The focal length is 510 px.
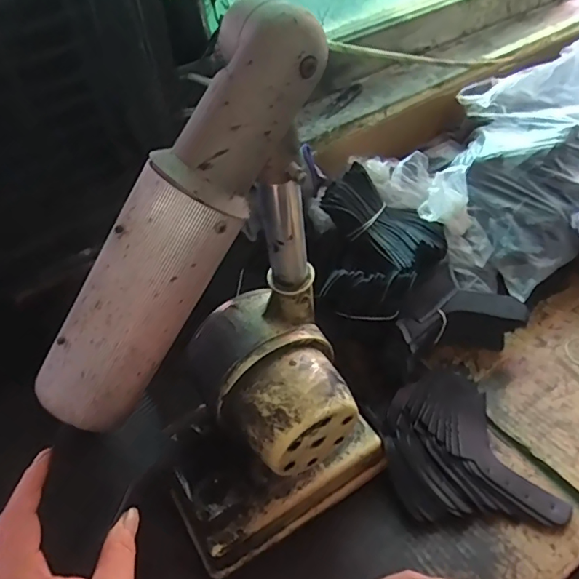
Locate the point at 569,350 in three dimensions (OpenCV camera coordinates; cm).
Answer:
(35.0, 7.7, 64.7)

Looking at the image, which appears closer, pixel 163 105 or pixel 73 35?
pixel 73 35

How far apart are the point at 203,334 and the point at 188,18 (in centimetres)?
37.8

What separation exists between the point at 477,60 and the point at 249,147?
2.508ft

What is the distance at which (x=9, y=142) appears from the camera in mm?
508

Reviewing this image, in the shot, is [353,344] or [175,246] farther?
[353,344]

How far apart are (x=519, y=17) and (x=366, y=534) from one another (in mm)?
937

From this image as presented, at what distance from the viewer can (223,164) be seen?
0.27 meters

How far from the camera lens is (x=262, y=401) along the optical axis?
1.384 ft

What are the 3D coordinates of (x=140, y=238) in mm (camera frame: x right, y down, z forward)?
(-81, -27, 277)

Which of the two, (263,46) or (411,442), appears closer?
(263,46)

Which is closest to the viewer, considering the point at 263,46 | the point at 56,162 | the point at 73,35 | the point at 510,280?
the point at 263,46

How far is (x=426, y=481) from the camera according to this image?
1.753 feet

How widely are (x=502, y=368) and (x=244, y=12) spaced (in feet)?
1.76

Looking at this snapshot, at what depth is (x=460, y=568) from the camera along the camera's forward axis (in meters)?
0.49

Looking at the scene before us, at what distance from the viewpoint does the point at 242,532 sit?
480 millimetres

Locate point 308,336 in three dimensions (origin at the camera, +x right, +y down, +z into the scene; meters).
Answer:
(0.017, 0.042, 0.459)

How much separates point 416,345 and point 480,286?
0.475ft

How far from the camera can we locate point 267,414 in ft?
1.37

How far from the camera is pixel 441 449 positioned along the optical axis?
55.4cm

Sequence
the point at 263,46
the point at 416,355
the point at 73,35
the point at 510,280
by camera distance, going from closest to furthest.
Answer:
the point at 263,46 < the point at 73,35 < the point at 416,355 < the point at 510,280

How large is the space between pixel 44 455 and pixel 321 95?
0.68 metres

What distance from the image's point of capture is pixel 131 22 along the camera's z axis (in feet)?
1.61
